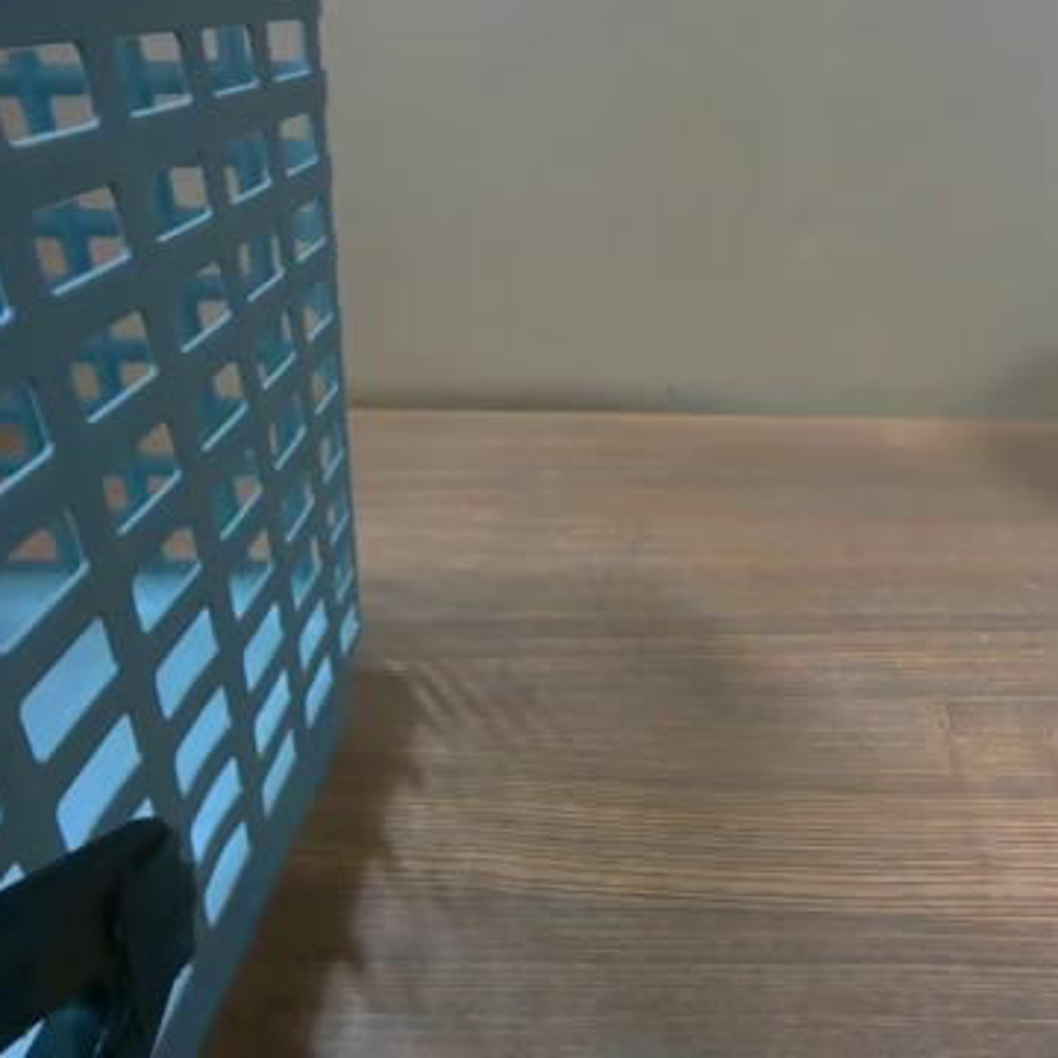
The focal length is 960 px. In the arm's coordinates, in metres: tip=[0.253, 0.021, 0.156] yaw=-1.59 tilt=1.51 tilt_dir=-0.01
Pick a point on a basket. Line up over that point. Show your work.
Basket: pixel (42, 612)
Where the gripper would land: below the image
Error right in the image ~ -0.101 m
Error up in the image ~ 0.061 m
Image right, in the arm's axes = (cos(yaw), sin(yaw)) = (cos(-1.59), sin(-1.59)) = (-0.019, -1.000)
Image up, in the arm's axes = (-sin(yaw), cos(yaw)) = (1.000, -0.019)
Move = error right * image right + error up * image up = -0.101 * (-0.019, -1.000) + 0.061 * (1.000, -0.019) = (0.063, 0.100) m
Goal = tip + move = (0.253, 0.021) + (0.063, 0.100) = (0.316, 0.121) m
Length of the move = sqrt(0.063**2 + 0.100**2) = 0.118 m
Already lined up (within 0.02 m)? 0.118 >= 0.02, so no
